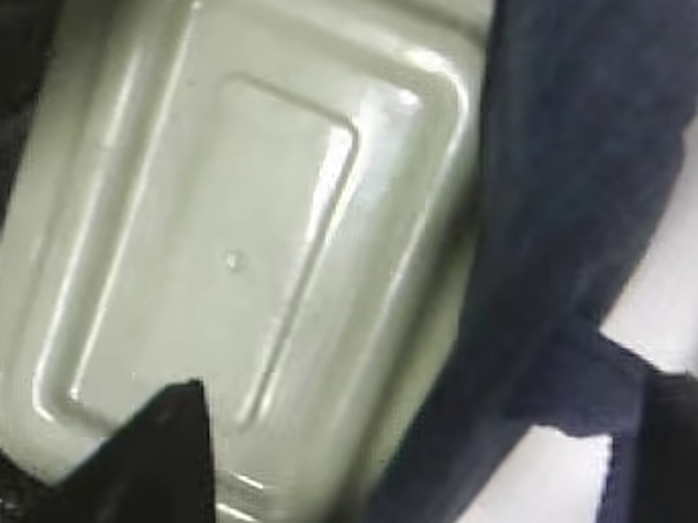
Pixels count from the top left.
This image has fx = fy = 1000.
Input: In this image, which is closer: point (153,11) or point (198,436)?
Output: point (198,436)
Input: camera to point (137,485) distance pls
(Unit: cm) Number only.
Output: 9.5
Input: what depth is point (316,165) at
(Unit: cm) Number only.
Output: 17.9
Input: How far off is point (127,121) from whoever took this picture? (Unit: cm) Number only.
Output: 18.7
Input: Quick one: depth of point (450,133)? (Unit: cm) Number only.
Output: 17.0
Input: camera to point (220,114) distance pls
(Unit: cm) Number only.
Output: 18.3
